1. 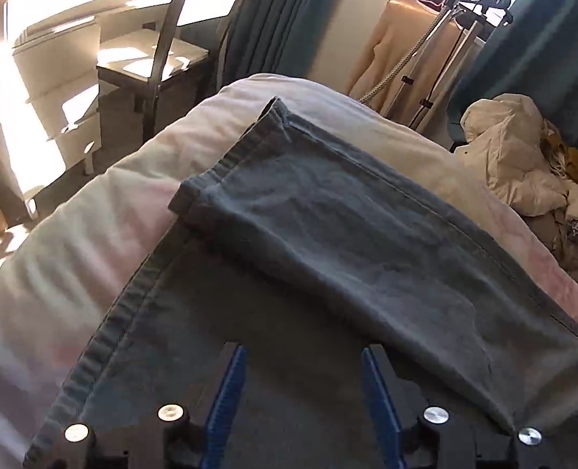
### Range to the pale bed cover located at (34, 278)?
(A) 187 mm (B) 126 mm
A

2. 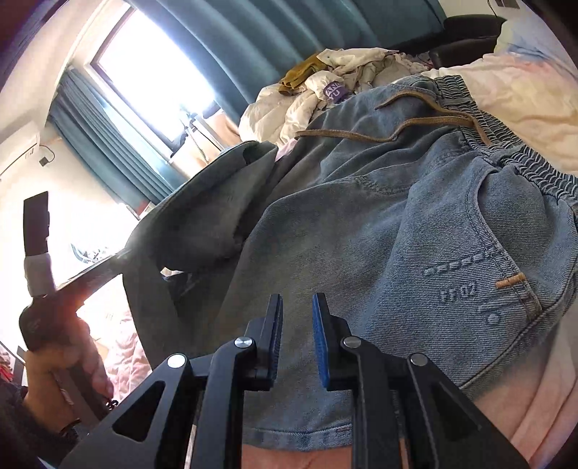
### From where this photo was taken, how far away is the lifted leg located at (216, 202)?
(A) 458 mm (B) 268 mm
B

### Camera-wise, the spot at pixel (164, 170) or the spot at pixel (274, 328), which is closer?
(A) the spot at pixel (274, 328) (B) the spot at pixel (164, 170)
A

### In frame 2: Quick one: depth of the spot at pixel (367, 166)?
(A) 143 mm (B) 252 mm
B

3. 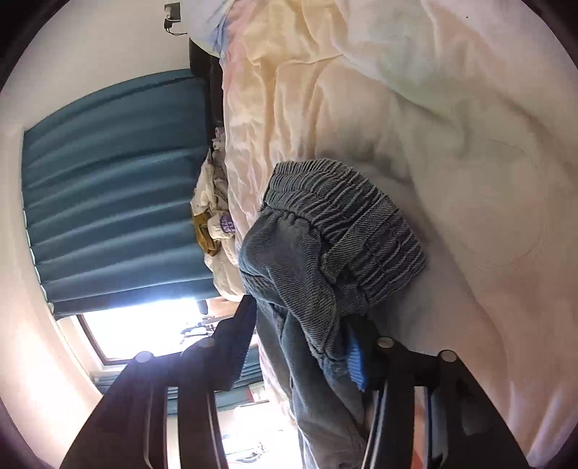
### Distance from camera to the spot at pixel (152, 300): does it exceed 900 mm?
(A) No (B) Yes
B

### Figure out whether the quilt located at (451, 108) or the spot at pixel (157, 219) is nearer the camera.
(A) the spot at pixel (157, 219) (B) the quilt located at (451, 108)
B

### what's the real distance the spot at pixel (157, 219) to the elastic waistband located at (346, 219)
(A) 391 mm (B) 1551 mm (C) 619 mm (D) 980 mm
B

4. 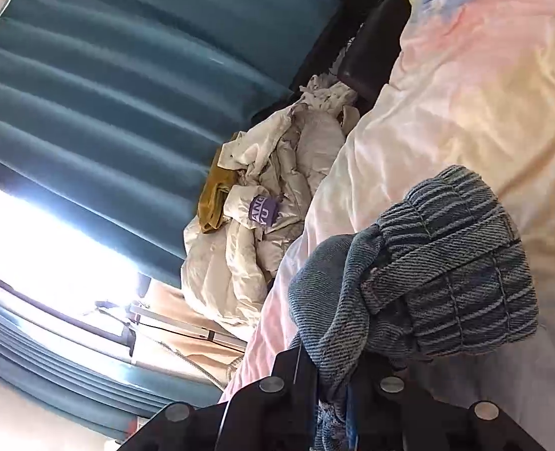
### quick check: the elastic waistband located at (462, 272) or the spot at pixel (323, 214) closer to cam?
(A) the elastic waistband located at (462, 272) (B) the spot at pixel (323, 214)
A

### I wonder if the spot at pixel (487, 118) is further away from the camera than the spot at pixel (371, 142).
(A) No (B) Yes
A

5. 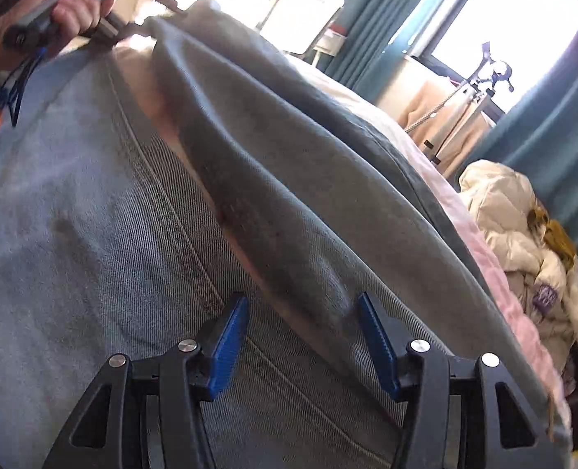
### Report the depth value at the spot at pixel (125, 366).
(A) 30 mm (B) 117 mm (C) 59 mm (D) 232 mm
C

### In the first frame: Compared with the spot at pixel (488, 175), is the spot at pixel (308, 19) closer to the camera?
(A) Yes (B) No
B

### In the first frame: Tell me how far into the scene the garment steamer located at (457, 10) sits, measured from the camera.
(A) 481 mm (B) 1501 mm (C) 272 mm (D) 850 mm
D

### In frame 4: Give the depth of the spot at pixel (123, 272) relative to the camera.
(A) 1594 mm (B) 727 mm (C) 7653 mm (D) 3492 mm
A

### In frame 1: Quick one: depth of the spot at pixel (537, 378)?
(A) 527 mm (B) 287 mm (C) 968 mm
B

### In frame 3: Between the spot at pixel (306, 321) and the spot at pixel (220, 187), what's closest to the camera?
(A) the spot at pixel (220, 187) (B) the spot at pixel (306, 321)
B

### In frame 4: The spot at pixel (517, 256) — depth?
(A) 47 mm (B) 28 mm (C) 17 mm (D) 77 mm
D

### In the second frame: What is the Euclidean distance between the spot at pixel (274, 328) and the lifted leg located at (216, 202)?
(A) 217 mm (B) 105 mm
A

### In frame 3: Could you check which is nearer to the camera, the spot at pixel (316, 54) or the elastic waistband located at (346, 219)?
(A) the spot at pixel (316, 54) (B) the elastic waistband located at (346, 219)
B

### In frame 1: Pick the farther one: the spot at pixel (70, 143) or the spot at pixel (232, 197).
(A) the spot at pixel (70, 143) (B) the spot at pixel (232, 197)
A

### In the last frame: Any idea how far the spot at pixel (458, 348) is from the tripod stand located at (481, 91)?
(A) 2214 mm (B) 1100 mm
B

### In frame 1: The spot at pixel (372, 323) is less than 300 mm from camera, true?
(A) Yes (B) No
A

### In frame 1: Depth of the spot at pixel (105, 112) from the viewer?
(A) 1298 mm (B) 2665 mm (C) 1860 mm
A

